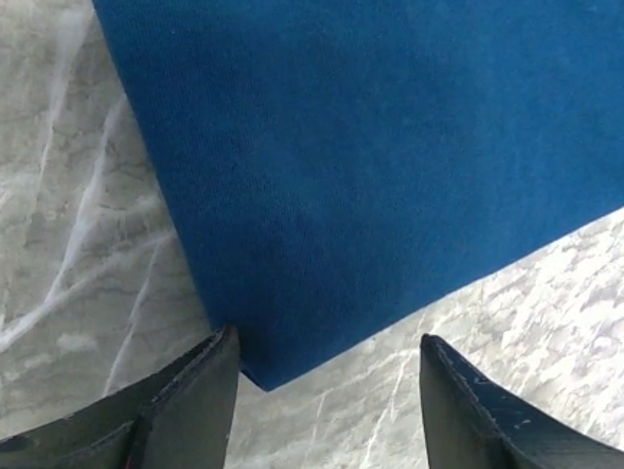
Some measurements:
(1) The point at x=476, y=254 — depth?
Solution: about 7.7 in
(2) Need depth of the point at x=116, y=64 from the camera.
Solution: about 5.2 in
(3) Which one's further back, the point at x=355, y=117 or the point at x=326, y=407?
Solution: the point at x=326, y=407
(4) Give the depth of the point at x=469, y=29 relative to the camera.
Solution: about 6.7 in
